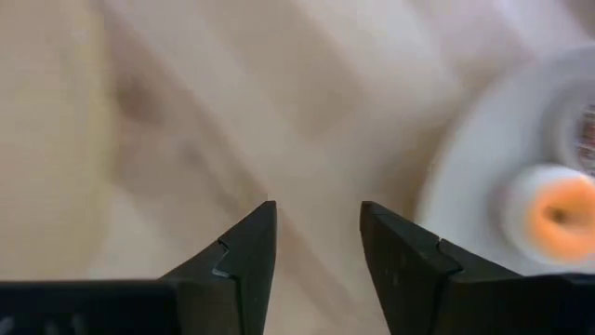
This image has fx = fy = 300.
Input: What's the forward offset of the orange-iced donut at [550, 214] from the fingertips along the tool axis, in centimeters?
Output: 2.7 centimeters
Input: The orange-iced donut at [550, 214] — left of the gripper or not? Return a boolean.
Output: false
